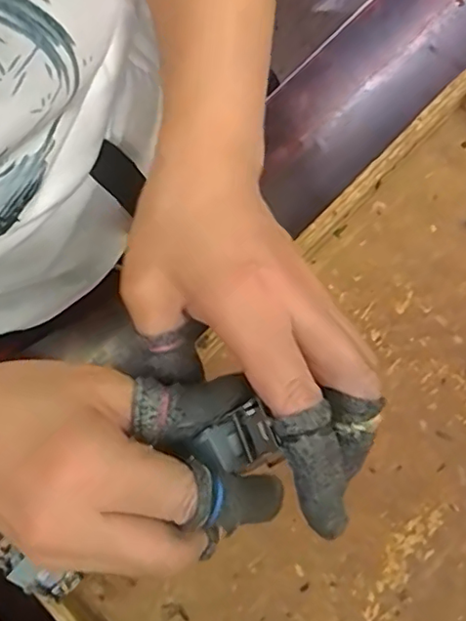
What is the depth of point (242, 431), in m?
0.236
